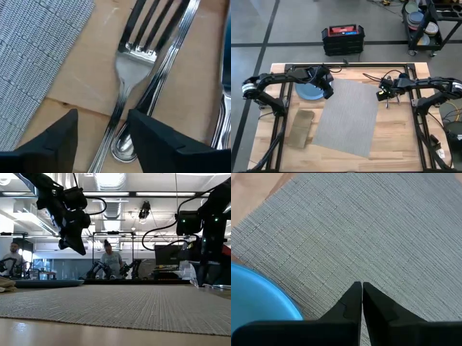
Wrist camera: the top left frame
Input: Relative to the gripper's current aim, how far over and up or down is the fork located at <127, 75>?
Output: right 0.012 m / up 0.027 m
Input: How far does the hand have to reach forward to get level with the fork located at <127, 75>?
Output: about 0.008 m
